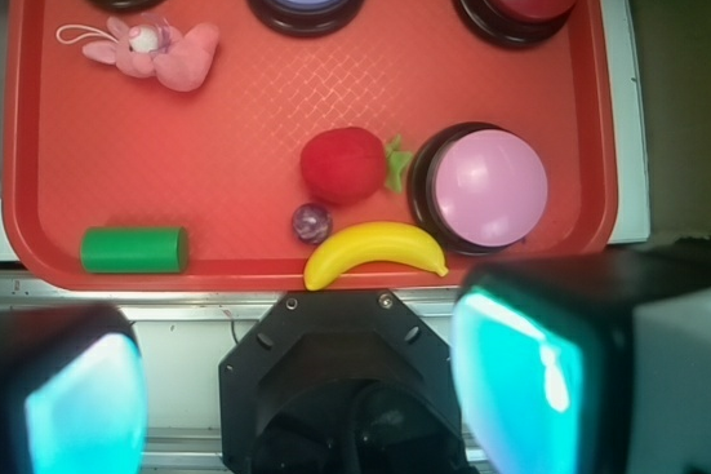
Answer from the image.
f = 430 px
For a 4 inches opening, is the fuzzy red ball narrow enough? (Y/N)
Y
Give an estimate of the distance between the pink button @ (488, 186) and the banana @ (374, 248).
About 3.1 inches, straight-line.
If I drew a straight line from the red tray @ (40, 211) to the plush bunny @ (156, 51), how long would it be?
Looks like 5.3 inches.
